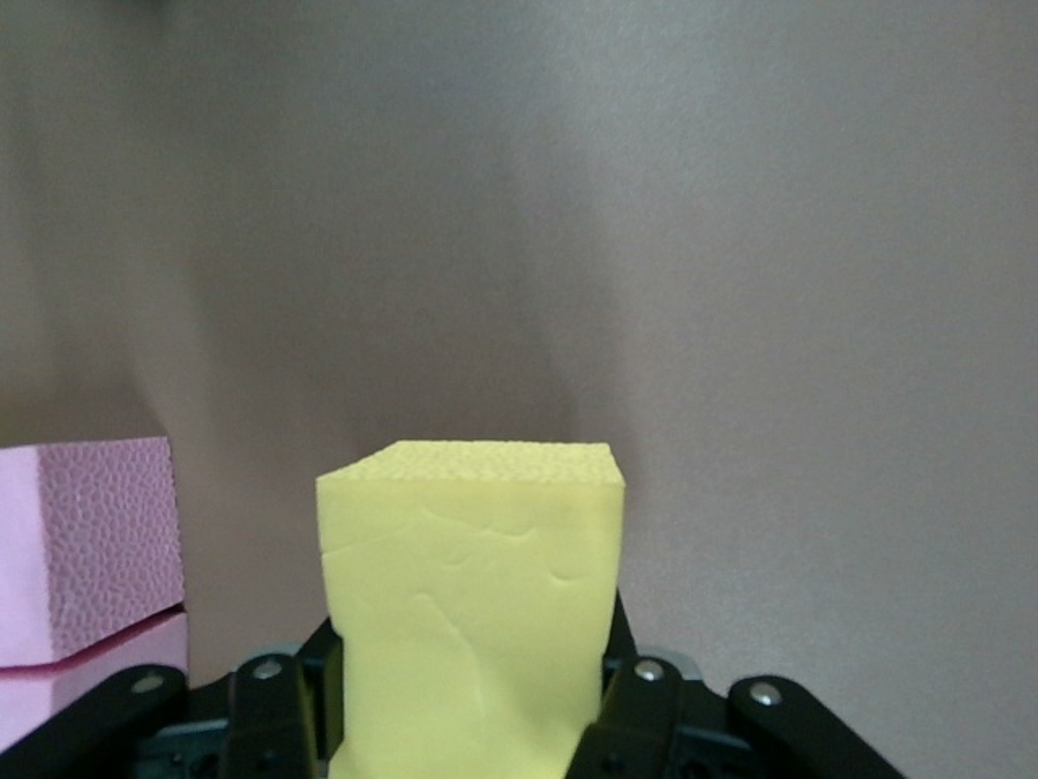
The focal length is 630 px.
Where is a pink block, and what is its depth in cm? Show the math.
Pixel: (86, 544)
Opposite edges: (80, 443), (93, 644)
Span in pixels = √((93 − 80)² + (644 − 443)²) = 201 px
True span ≈ 6.0 cm
Depth = focal length × true span ÷ span in pixels = 630 × 6.0 ÷ 201 = 18.8 cm
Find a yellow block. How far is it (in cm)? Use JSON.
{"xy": [476, 609], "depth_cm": 12.0}
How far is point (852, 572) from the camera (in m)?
0.204
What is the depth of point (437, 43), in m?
0.221
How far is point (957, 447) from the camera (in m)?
0.201
